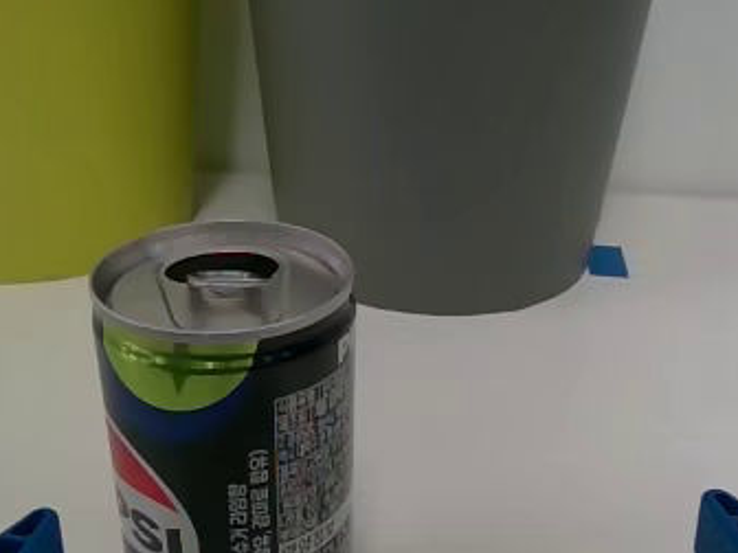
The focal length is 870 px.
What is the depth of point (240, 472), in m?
0.162
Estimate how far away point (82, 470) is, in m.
0.272
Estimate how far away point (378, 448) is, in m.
0.287
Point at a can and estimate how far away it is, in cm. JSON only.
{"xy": [225, 470], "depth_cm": 16.1}
